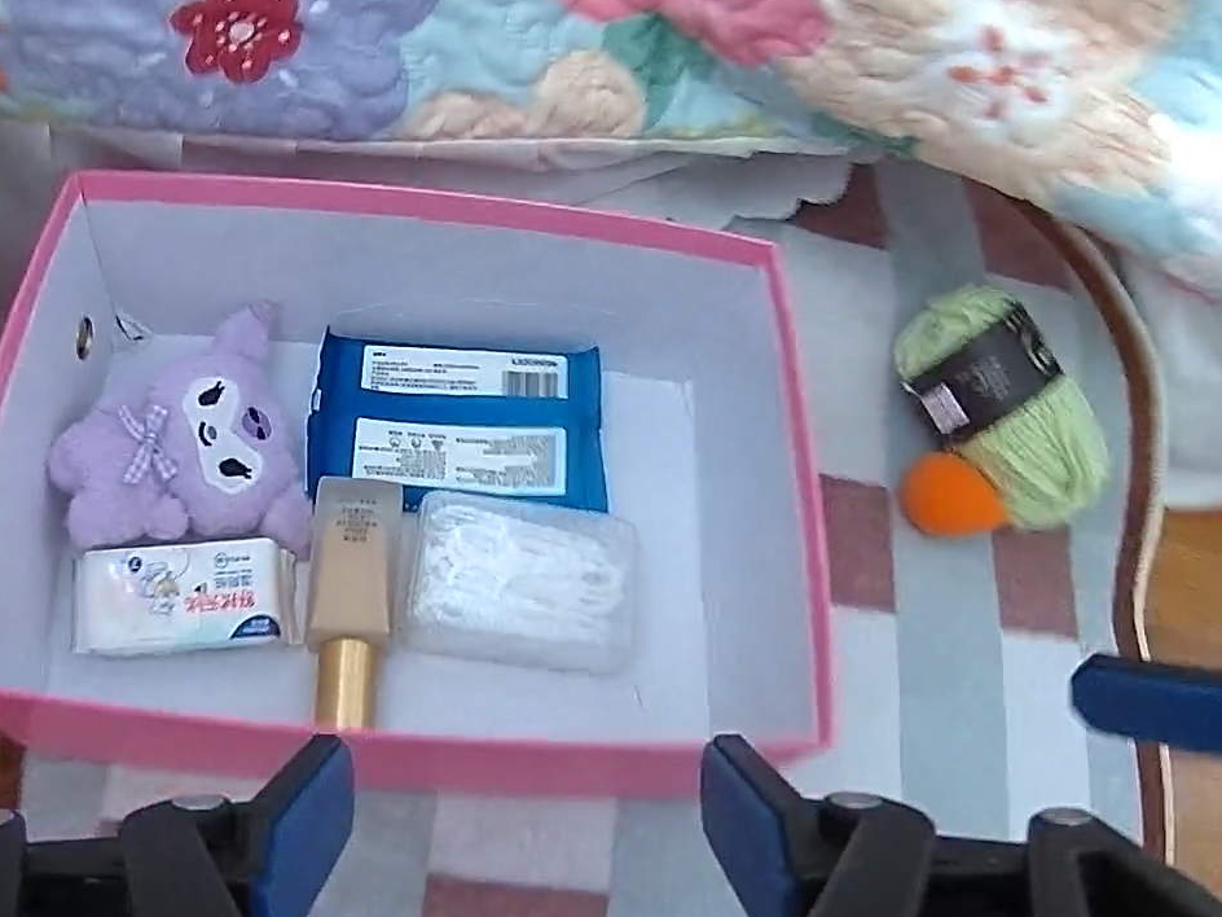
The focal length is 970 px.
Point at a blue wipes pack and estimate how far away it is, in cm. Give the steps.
Location: (460, 417)
Endpoints: (310, 415), (601, 433)
Span in the image = √((601 - 310)² + (433 - 415)²) = 292 px
True span ≈ 12.1 cm
Distance from the camera = focal length × true span / span in the image = 970 × 12.1 / 292 = 40.2 cm
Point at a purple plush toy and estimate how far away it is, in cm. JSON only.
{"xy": [176, 431], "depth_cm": 35.1}
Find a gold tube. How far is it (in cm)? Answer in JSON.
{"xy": [351, 600], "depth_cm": 34.6}
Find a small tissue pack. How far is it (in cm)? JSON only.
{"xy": [183, 596], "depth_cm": 34.5}
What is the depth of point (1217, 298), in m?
0.34
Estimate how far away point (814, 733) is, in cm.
28.2
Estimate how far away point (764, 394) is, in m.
0.35
